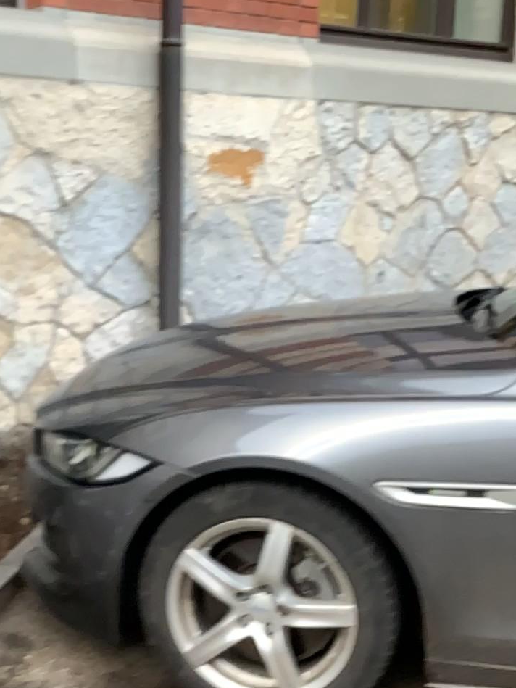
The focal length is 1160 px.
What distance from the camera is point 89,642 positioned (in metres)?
3.23

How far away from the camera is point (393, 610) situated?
2.85 m

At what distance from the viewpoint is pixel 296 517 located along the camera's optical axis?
276 centimetres

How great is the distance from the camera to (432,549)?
2700mm

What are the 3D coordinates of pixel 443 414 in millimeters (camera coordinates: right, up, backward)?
(417, -160, -2676)

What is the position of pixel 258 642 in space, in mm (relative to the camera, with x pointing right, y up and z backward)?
(1, -726, -2815)

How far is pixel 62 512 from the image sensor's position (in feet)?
9.67

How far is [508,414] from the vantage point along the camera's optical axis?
2641mm

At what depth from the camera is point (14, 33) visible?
4.94 meters

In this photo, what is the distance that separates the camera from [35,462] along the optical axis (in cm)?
301

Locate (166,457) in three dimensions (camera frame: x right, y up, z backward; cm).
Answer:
(-22, -27, -279)

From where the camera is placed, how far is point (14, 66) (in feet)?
16.1
